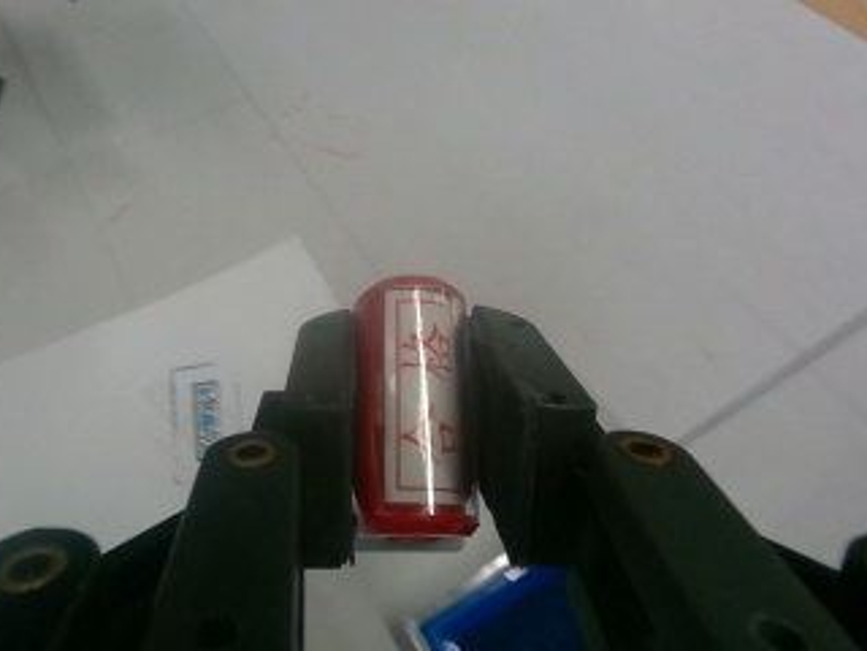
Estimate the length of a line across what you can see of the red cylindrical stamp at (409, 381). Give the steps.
True size ≈ 4.1 cm
Opposite edges: (404, 277), (417, 534)
Size in the image = √((417 − 404)² + (534 − 277)²) = 257 px
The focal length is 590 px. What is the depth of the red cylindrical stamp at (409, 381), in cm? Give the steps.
Depth = focal length × true size / size in the image = 590 × 4.1 / 257 = 9.4 cm
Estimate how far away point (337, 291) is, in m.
0.235
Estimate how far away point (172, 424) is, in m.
0.207
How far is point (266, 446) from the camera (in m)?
0.071
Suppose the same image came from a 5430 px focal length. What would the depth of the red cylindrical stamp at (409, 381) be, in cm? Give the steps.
Depth = focal length × true size / size in the image = 5430 × 4.1 / 257 = 86.6 cm
